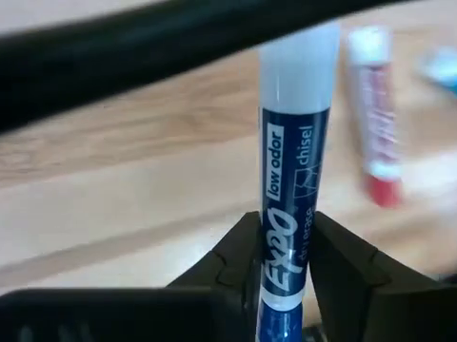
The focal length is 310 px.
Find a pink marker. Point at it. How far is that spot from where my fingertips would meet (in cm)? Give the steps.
Where the fingertips would meet: pixel (286, 227), depth ≈ 11.0 cm
Pink marker: pixel (368, 41), depth ≈ 15.8 cm
Ahead = object depth - fingertip depth = 15.8 - 11.0 = 4.8 cm
Right of the fingertips ≈ 4.7 cm
Down from the fingertips ≈ -8.8 cm
Total distance = sqrt(ahead^2 + right^2 + down^2) = sqrt(4.8^2 + 4.7^2 + (-8.8)^2) = 11.1 cm
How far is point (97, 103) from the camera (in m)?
0.144
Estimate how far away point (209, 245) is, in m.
0.202
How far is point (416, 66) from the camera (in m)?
0.191
